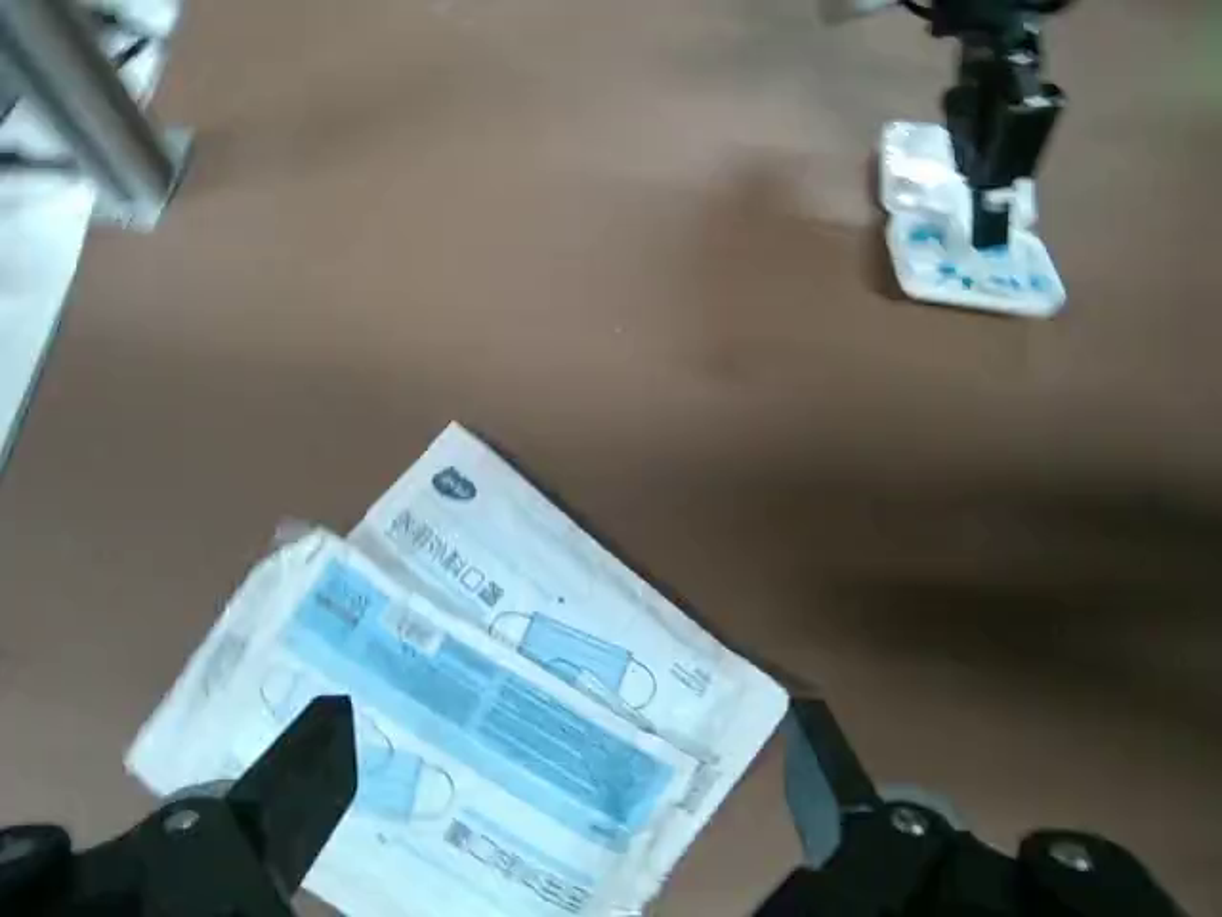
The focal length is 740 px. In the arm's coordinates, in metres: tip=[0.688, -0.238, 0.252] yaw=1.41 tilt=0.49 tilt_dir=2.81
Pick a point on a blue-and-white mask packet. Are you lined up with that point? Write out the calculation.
Blue-and-white mask packet: pixel (478, 690)
Going straight down, the gripper lands at: (564, 730)
Error right in the picture ~ -0.043 m
Error up in the picture ~ 0.018 m
Picture right, in the arm's axes = (cos(yaw), sin(yaw)) = (cos(1.41), sin(1.41)) = (0.160, 0.987)
Picture up, in the arm's axes = (-sin(yaw), cos(yaw)) = (-0.987, 0.160)
Move = error right * picture right + error up * picture up = -0.043 * (0.160, 0.987) + 0.018 * (-0.987, 0.160) = (-0.025, -0.040) m
Goal = tip + move = (0.688, -0.238) + (-0.025, -0.040) = (0.663, -0.278) m
Length of the move = sqrt((-0.025)**2 + (-0.040)**2) = 0.047 m
Lined up (within 0.02 m)? 0.047 >= 0.02, so no
